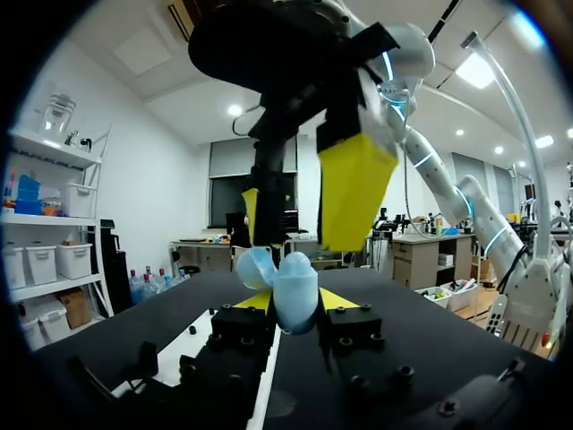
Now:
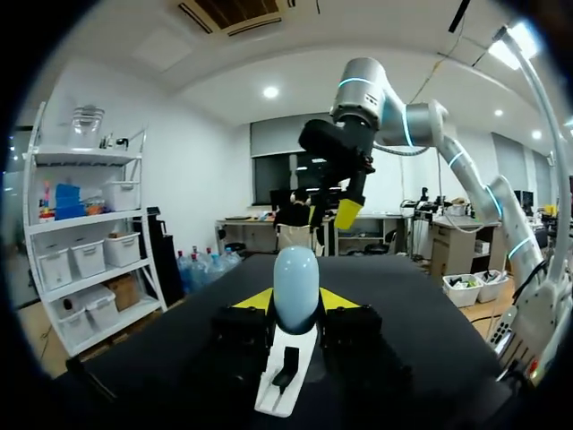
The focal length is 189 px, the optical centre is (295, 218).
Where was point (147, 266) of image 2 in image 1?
[98, 282]
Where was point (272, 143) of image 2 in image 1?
[231, 165]
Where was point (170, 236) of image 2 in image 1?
[123, 253]
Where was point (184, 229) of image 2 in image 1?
[138, 248]
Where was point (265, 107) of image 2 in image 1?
[228, 125]
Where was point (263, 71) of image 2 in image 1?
[230, 87]
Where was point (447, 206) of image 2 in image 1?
[407, 224]
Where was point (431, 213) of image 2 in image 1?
[391, 232]
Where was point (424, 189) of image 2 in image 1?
[383, 209]
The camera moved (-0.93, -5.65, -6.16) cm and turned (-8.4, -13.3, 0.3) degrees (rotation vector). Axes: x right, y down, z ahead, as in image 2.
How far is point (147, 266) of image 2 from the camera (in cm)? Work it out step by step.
Match in image 1: (98, 282)
Lens distortion: too large to triangulate
Depth: about 129.6 cm
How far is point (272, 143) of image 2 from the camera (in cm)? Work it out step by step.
Match in image 1: (231, 165)
Lens distortion: small
Without the rotation = (231, 165) rotated by (8.4, 13.3, -0.3) degrees = (275, 137)
Parallax in y = 137 - 143 = -6 px, too small to triangulate
Depth: about 318.7 cm
